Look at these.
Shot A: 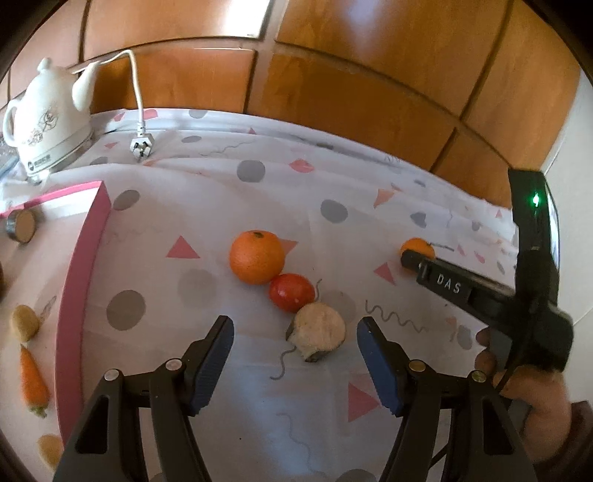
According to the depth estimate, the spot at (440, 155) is 37 cm from the camera.
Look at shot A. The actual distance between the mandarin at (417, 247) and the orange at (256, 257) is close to 17 cm.
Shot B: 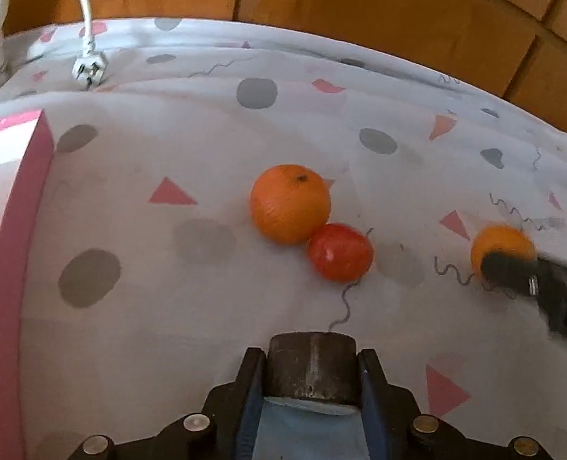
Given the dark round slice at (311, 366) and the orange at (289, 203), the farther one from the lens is the orange.
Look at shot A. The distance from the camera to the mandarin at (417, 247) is 21 cm.
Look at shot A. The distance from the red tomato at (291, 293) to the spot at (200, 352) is 7 cm.
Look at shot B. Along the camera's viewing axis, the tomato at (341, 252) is 15 cm out.
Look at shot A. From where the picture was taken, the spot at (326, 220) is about 23 cm away.
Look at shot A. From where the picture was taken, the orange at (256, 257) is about 14 cm away.
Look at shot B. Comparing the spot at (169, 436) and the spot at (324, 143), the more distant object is the spot at (324, 143).
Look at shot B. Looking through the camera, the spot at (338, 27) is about 35 cm away.
